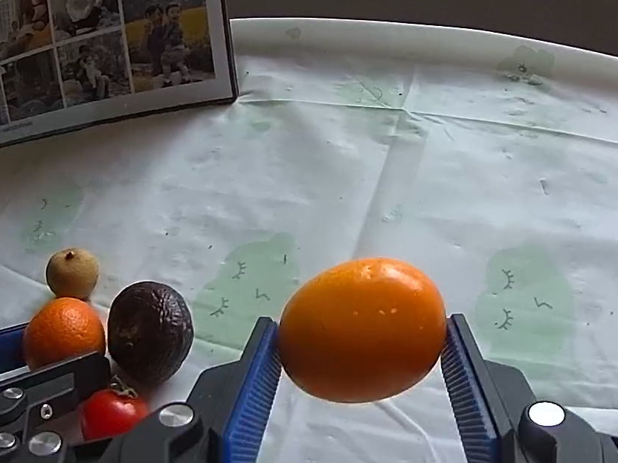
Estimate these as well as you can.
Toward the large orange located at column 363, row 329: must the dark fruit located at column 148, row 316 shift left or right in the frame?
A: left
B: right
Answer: B
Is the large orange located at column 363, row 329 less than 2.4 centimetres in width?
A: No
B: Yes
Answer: A
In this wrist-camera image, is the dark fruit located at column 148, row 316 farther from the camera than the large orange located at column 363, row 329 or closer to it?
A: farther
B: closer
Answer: A
